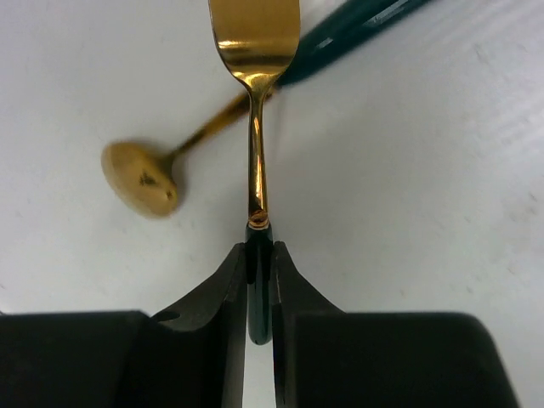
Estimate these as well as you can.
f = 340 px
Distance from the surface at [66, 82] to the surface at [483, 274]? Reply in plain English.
Straight-line distance, the surface at [483, 274] to the surface at [66, 82]: 19.5 centimeters.

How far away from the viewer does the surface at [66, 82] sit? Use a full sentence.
Judging by eye, the surface at [66, 82] is 14.2 centimeters from the camera.

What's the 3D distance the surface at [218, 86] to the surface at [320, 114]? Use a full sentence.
The surface at [320, 114] lies at a distance from the surface at [218, 86] of about 4.0 centimeters.

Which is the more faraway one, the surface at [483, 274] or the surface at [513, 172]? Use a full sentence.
Of the pair the surface at [483, 274] and the surface at [513, 172], the one farther out is the surface at [483, 274].

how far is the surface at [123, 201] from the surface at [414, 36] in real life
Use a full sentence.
The actual distance between the surface at [414, 36] and the surface at [123, 201] is close to 14.2 centimeters.

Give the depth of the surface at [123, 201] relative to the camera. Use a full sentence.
Seen from the camera, the surface at [123, 201] lies at a depth of 16.4 centimeters.

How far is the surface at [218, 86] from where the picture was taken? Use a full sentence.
Looking through the camera, the surface at [218, 86] is about 12.7 centimeters away.

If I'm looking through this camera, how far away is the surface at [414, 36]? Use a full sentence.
The image puts the surface at [414, 36] at a depth of 10.5 centimeters.

